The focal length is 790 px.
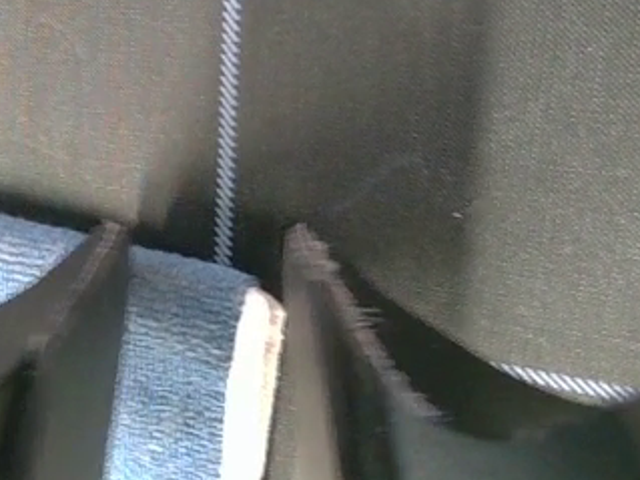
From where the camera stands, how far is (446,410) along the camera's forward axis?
0.242ft

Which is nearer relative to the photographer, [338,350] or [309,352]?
[338,350]

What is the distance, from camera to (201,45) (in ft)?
0.478

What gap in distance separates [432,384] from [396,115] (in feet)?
0.228

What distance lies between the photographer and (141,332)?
149 millimetres

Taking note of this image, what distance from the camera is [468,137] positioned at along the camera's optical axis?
0.140 m

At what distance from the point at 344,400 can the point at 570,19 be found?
0.075 m

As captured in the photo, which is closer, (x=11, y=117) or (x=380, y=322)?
(x=380, y=322)

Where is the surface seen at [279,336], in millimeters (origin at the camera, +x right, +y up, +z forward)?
(-8, -18, 154)

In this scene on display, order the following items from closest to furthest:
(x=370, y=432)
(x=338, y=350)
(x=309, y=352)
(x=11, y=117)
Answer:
(x=370, y=432) → (x=338, y=350) → (x=309, y=352) → (x=11, y=117)

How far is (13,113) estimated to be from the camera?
0.160 m

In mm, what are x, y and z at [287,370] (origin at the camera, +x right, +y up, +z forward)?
(-7, -26, 164)

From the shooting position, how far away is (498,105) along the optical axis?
0.137 metres

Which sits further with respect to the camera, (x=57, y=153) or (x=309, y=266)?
(x=57, y=153)

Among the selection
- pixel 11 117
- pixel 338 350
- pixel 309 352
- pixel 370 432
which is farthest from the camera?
pixel 11 117

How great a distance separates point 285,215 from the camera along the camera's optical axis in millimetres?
153

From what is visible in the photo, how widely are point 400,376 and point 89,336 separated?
1.67 inches

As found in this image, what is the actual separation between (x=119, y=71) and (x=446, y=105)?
0.064 m

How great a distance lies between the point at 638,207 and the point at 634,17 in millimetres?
31

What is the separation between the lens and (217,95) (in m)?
0.148

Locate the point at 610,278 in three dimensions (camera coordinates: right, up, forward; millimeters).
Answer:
(49, -6, 142)

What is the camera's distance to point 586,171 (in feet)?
0.450
